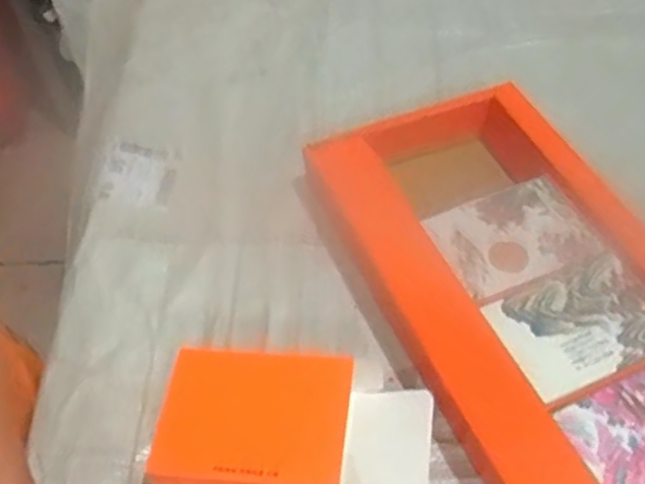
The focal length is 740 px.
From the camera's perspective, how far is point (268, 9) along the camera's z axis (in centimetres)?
90.8

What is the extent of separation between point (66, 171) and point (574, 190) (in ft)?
4.128

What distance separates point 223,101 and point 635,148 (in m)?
0.433

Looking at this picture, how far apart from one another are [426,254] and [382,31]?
38.9 cm

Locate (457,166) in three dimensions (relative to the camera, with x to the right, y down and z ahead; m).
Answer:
(0.155, -0.086, 0.851)

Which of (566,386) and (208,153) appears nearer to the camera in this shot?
(566,386)

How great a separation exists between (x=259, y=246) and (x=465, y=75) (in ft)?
1.037

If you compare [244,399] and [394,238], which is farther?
[394,238]

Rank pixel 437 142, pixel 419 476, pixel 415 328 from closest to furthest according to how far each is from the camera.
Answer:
pixel 419 476, pixel 415 328, pixel 437 142

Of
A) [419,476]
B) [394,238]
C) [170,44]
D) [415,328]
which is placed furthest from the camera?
[170,44]

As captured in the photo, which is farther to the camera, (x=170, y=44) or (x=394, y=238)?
(x=170, y=44)

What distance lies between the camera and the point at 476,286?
571 mm

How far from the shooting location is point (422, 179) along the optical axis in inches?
34.65

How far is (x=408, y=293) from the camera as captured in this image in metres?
0.570

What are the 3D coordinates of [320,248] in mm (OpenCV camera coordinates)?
(-1, 7, 663)

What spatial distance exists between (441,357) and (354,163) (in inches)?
8.46

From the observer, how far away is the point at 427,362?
53.1cm

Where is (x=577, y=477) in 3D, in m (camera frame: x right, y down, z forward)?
(0.165, 0.152, 0.456)

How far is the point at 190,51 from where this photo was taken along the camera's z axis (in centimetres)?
86.9

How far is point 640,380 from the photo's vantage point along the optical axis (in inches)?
19.95

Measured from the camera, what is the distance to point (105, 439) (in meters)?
0.557

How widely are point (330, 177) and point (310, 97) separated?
15.6cm

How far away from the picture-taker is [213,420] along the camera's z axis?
50.3 centimetres
